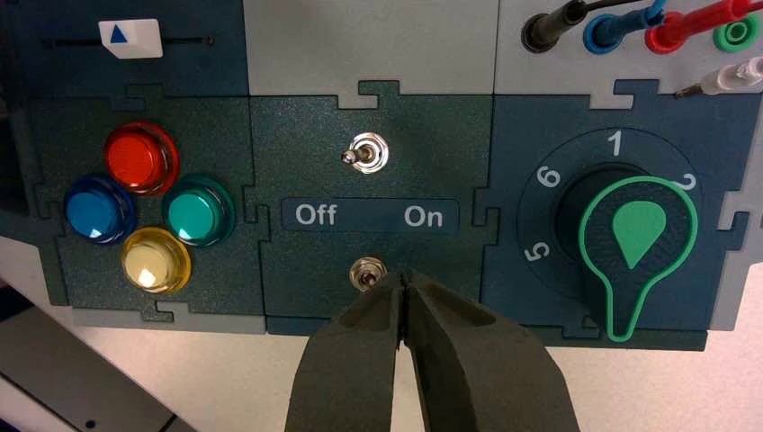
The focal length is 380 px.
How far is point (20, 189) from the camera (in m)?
0.172
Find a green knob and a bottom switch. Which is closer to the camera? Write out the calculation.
Green knob: pixel (635, 244), depth ≈ 13.7 cm
Bottom switch: pixel (366, 273), depth ≈ 16.7 cm
Depths: 13.7 < 16.7
Closer: green knob
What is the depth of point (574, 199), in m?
0.146
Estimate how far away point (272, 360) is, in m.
0.238
